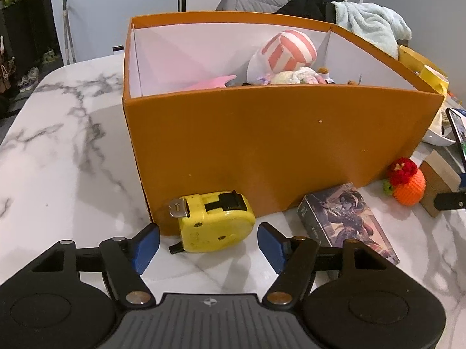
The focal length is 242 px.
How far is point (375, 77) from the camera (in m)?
0.241
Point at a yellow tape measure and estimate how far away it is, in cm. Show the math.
Location: (214, 222)
Edge pixels: (179, 227), (254, 214)
Apparent size = sqrt((254 - 179)^2 + (227 - 214)^2) = 76 px
True size: about 4.6 cm
Depth = focal length * true size / apparent size = 242 * 4.6 / 76 = 14.6 cm
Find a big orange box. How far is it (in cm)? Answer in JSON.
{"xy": [261, 135], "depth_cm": 12.3}
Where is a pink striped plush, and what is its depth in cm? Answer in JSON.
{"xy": [287, 52], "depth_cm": 21.9}
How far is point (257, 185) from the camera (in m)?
0.154
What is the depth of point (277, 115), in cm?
11.5
